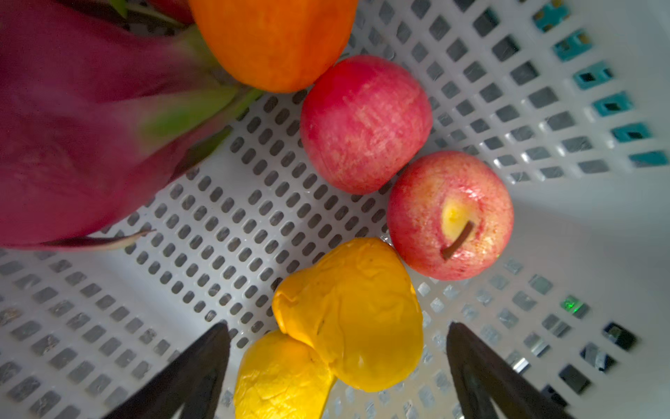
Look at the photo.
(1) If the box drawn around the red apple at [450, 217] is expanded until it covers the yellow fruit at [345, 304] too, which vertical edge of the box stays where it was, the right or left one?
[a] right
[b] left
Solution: a
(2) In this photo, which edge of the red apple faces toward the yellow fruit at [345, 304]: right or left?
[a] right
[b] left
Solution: b
